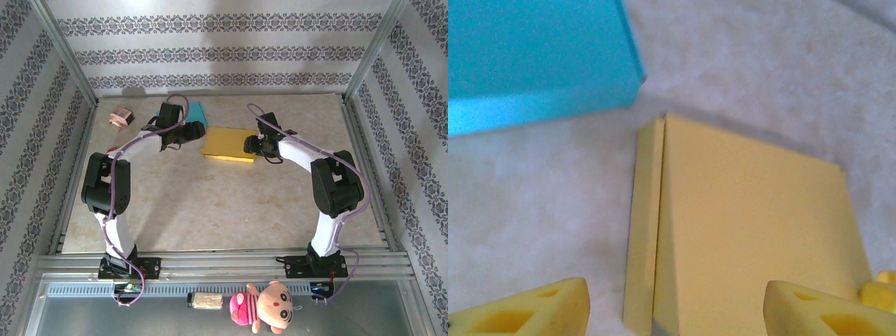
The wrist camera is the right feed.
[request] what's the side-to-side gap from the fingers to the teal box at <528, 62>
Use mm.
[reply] left 77 millimeters
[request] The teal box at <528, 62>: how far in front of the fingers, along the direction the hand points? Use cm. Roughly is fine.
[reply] about 10 centimeters
